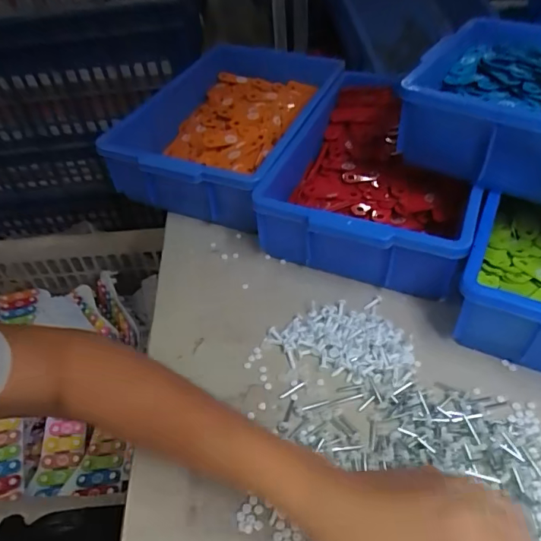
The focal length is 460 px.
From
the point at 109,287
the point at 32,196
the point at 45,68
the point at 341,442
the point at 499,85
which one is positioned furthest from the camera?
the point at 32,196

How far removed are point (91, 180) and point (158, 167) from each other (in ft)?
2.201

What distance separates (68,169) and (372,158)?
2.695 ft

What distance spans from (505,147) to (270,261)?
0.954 ft

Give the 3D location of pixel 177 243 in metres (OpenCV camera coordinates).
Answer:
(-0.124, -0.036, 0.615)

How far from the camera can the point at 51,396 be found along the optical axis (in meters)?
0.381

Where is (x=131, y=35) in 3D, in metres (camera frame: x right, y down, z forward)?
(-0.269, -0.455, 0.897)

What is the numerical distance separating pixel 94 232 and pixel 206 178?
600mm

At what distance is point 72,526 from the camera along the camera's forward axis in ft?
1.513

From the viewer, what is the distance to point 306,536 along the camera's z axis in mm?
372

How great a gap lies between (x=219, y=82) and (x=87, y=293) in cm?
63.1

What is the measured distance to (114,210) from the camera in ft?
3.907

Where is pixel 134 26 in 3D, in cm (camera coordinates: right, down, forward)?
(-25.9, -46.6, 88.6)

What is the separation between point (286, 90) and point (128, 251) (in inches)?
21.71

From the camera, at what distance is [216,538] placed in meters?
0.374

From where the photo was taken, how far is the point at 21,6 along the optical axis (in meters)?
0.862

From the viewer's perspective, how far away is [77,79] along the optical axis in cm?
97.3

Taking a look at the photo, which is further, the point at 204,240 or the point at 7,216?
the point at 7,216

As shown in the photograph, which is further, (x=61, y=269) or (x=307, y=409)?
(x=61, y=269)

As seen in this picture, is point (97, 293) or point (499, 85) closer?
point (499, 85)

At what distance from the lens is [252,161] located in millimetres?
658

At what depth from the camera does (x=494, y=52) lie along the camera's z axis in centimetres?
60.0

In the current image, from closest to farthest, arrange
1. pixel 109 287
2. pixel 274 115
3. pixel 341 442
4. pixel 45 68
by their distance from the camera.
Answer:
pixel 341 442, pixel 274 115, pixel 45 68, pixel 109 287
